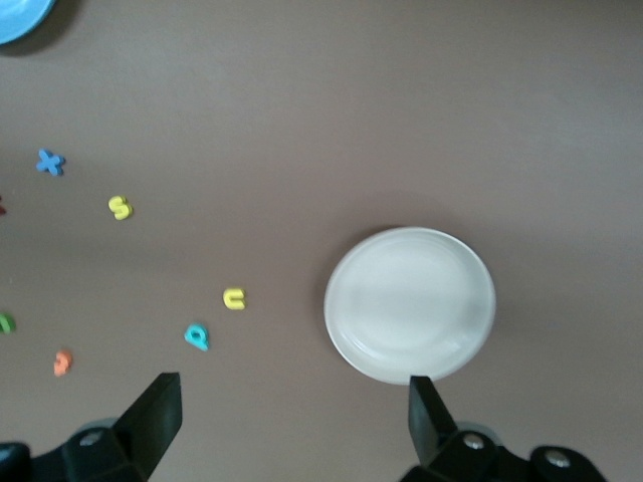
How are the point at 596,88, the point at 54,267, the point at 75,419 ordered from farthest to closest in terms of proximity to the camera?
the point at 75,419 → the point at 54,267 → the point at 596,88

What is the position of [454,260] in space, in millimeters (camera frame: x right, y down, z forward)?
(153, 21, 455)

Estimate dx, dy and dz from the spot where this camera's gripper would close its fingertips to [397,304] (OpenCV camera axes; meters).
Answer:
(0.101, 0.017, 0.313)

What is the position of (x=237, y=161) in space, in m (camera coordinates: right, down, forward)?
(-0.098, -0.093, 0.443)

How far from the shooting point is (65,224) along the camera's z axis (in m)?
0.465

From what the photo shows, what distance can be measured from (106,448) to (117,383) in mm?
490

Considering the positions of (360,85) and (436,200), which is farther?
(436,200)

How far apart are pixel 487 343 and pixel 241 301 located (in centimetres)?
31.4

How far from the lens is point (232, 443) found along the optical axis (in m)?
0.537

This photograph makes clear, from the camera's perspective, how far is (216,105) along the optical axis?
1.405 ft

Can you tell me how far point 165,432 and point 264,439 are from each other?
0.450 m

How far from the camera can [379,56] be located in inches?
16.22

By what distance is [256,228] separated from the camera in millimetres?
462

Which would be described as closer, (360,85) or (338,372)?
(360,85)

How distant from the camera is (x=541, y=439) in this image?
1.697 ft

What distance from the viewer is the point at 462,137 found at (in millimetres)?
430

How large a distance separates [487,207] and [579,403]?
0.296m

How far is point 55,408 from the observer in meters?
0.531

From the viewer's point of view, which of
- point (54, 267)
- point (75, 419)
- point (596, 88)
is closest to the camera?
point (596, 88)

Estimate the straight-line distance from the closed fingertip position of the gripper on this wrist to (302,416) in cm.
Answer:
40.1

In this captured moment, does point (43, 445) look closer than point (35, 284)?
No

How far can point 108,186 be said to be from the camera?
453 mm

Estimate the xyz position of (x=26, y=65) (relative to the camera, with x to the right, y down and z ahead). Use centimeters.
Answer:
(-32.6, -19.4, 42.3)

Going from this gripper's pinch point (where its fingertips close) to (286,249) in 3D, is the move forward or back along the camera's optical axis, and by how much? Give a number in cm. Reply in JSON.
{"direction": "forward", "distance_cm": 30.3}

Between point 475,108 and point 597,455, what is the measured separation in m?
0.488

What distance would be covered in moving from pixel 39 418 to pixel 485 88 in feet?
2.338

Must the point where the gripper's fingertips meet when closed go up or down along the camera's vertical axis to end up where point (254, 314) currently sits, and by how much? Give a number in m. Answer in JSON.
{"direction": "down", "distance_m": 0.031}
